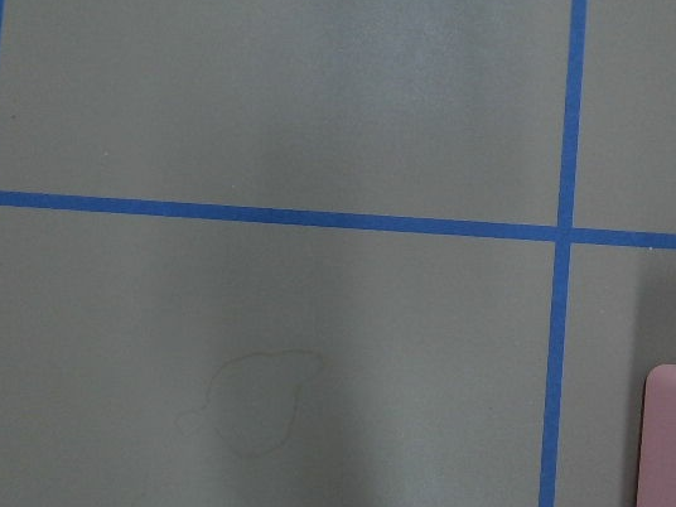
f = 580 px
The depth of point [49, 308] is 406 mm.
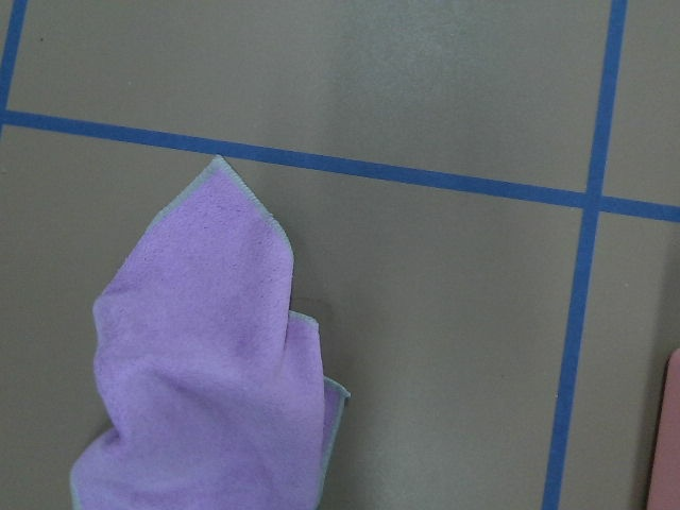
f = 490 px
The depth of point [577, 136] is 314 mm.
